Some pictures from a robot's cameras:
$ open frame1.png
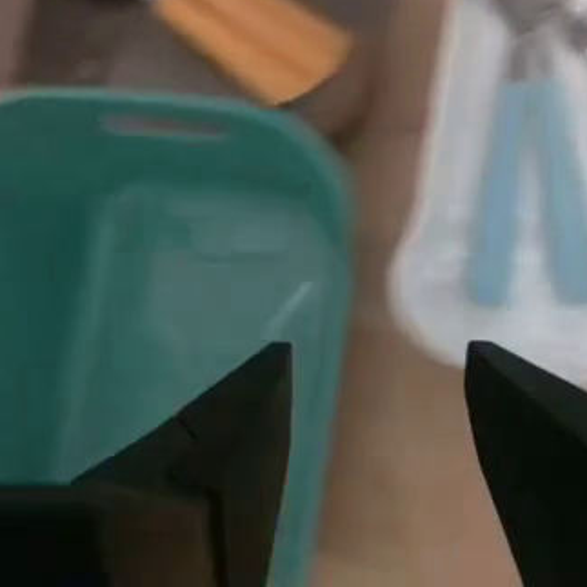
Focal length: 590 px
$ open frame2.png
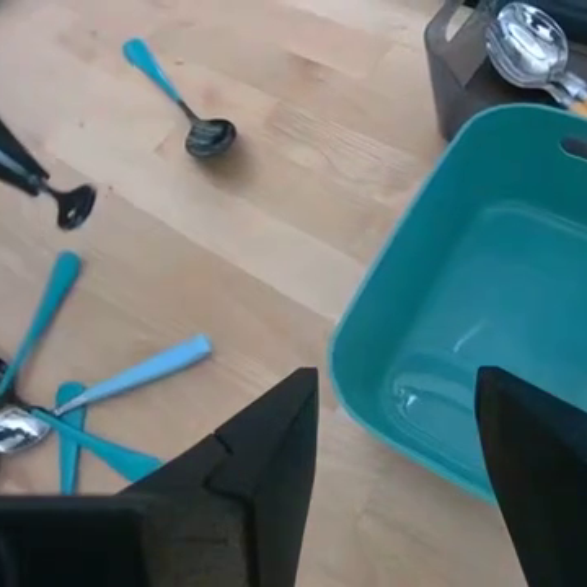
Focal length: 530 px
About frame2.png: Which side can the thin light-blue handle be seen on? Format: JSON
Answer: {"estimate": "left"}
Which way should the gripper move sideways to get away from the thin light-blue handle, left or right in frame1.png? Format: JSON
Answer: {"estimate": "left"}
